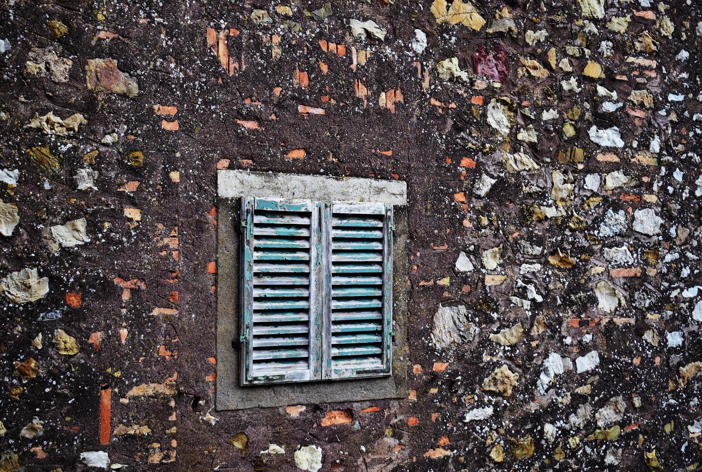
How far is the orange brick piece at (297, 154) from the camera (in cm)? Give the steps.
Edge pixels: (286, 155), (305, 155)
True size ≈ 11.8 cm
Apparent size = 305 − 286 = 19 px
Focal length ≈ 640 px
Distance from the camera = focal length × true size ÷ apparent size = 640 × 11.8 ÷ 19 = 397.5 cm
